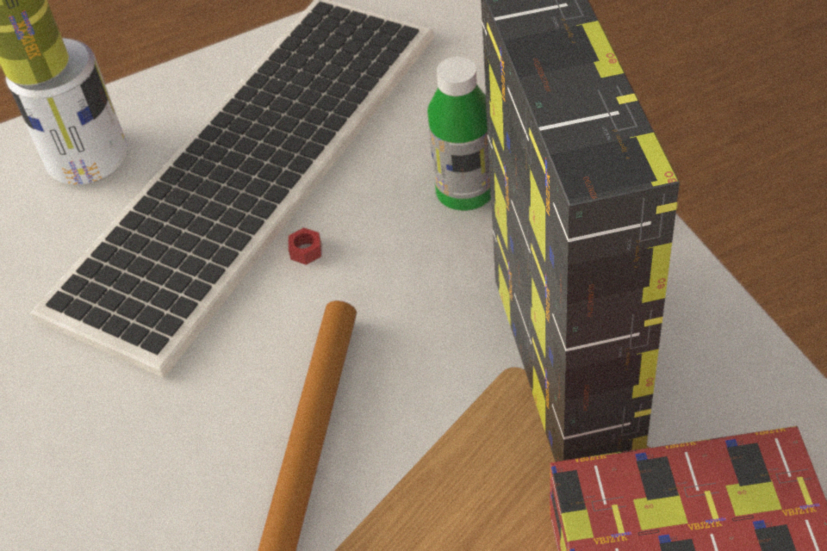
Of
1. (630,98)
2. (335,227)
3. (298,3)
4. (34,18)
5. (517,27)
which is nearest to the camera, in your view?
(630,98)

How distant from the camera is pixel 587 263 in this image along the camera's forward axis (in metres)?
0.636

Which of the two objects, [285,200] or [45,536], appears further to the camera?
[285,200]

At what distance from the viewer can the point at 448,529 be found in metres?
0.801

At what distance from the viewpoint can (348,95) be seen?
1.064 meters

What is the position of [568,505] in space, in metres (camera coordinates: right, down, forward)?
(0.095, 0.141, 0.728)

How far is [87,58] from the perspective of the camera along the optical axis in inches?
38.62

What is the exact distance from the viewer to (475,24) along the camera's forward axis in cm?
113.9

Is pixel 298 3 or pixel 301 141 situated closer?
pixel 301 141

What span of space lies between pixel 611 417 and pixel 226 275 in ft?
1.127

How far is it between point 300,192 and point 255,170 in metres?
0.047

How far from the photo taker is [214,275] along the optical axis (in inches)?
37.06

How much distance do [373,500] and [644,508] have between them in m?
0.195

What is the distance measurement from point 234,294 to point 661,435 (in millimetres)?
351

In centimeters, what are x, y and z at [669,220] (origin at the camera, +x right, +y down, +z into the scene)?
(13.5, -2.9, 62.3)

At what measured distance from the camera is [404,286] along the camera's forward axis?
36.99 inches

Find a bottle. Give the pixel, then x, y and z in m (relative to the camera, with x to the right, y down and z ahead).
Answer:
[459, 137], at (0.036, -0.107, 0.921)

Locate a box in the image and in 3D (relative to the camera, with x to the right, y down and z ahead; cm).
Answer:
[576,222], at (8.4, -2.7, 60.9)

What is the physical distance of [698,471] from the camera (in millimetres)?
735
